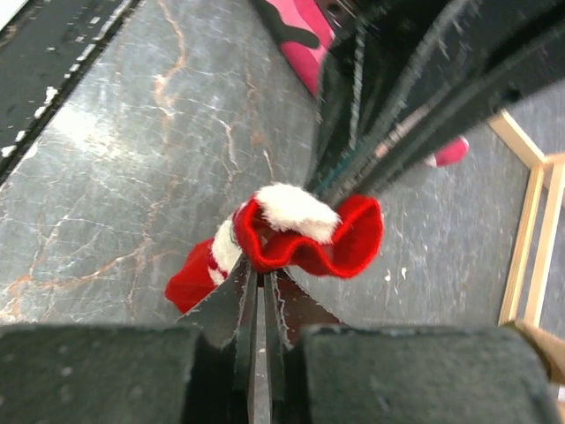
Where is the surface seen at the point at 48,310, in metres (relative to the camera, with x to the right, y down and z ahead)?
(-0.152, 0.064, 0.240)

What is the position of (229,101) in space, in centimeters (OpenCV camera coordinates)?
(-4.6, -9.5, 32.6)

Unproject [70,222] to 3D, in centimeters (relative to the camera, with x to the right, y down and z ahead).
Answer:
(-14.5, 0.7, 25.2)

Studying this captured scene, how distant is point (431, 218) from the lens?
1.470 ft

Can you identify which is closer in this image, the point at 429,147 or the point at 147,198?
the point at 429,147

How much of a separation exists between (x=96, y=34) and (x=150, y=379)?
1.019 ft

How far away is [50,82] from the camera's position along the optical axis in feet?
0.835

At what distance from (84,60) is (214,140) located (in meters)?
0.110

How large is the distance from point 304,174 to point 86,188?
18.7 centimetres

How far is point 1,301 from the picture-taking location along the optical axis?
227 mm

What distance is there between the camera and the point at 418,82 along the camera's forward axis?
12.1 centimetres

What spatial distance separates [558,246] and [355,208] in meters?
0.615

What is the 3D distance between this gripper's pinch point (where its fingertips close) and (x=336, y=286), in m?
0.231

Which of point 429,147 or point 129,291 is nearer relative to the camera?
point 429,147

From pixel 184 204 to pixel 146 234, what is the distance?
37 millimetres

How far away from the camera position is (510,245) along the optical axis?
0.529 m

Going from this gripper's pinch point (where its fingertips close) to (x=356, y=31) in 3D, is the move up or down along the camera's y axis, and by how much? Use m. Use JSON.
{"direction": "up", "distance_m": 0.087}

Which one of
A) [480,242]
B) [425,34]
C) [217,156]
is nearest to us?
[425,34]

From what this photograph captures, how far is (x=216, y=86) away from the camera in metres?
0.322

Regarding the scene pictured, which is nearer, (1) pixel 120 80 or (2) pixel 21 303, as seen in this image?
(2) pixel 21 303

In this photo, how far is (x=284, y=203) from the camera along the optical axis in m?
0.117

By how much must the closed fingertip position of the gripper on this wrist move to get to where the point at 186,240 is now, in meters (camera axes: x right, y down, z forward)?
(-0.066, 0.005, 0.144)

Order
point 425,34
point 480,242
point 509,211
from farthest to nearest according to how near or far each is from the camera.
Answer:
point 509,211
point 480,242
point 425,34

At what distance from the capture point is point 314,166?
156 millimetres

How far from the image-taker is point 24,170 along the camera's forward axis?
0.241m

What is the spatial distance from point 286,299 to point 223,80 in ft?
0.895

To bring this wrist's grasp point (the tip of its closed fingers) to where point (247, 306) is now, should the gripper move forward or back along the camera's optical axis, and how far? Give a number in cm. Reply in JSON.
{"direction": "back", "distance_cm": 5.7}
